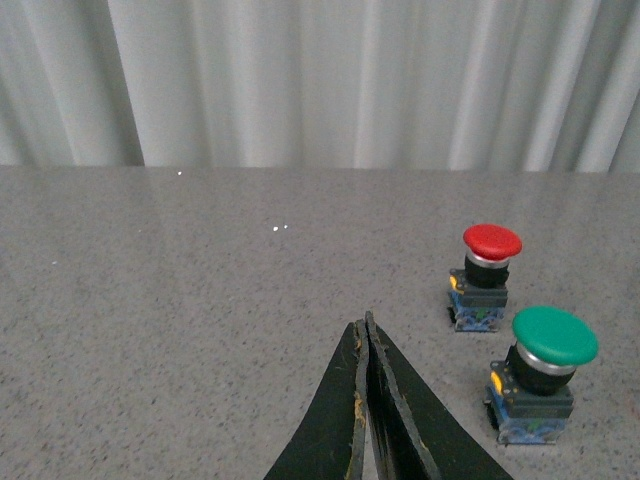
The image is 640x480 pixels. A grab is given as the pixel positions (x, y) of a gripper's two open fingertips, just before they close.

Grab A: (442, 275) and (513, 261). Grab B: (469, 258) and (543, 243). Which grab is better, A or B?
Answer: A

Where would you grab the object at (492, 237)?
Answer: [[442, 270], [522, 273]]

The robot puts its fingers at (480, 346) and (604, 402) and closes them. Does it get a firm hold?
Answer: Yes

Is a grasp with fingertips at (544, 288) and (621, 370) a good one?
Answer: No

